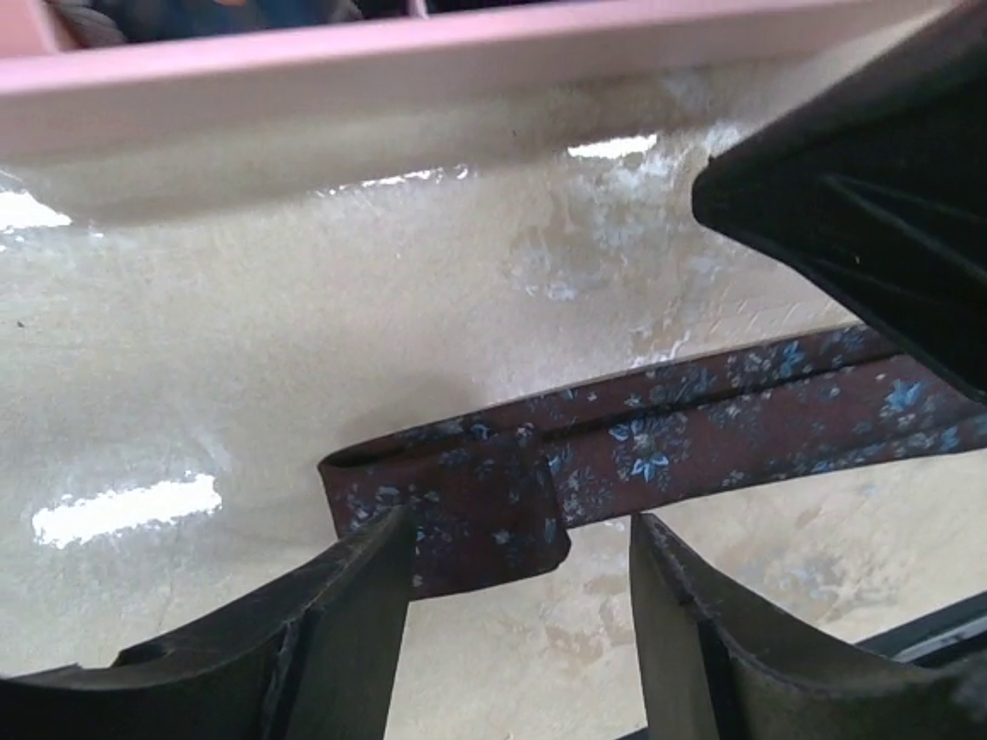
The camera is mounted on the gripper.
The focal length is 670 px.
Input: tool tip to the pink tray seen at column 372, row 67, distance please
(in cm)
Output: 9.6 centimeters
